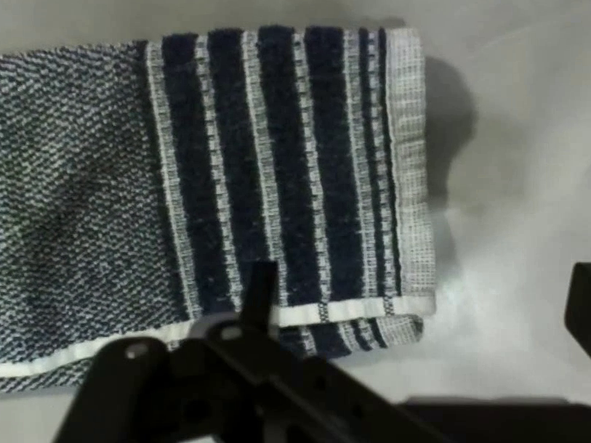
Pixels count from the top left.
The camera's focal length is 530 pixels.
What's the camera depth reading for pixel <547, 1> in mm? 218 mm
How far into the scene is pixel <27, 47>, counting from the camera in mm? 240 mm
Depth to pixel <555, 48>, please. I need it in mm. 220 mm
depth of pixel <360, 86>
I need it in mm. 201 mm
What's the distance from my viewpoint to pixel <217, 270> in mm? 227 mm
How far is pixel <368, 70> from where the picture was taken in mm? 199 mm
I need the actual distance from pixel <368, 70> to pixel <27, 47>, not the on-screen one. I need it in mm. 151 mm
